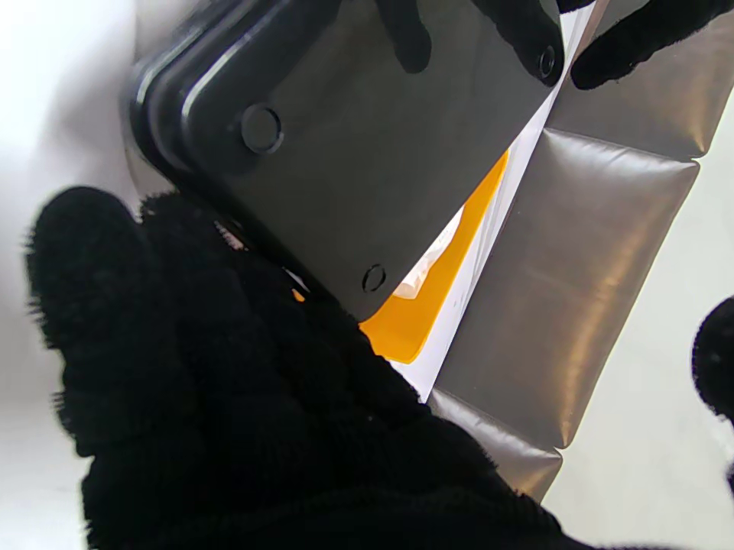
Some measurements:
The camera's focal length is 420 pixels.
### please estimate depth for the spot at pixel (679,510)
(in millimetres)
I'd say 417mm.

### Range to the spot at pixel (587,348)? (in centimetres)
The spot at pixel (587,348) sits about 49.1cm away.

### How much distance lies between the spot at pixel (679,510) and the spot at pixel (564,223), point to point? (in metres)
Roughly 0.339m.

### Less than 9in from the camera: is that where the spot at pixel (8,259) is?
yes

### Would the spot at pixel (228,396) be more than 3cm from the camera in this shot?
yes

